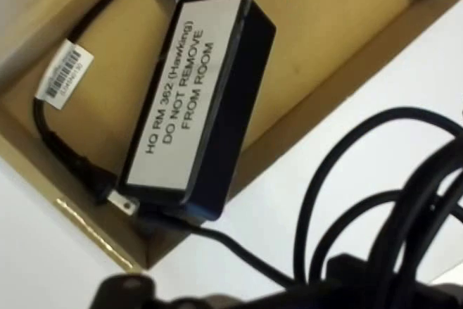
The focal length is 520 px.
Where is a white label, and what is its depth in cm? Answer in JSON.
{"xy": [72, 60], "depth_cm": 31.2}
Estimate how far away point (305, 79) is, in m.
0.355
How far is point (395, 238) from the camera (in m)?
0.132
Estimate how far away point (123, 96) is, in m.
0.327
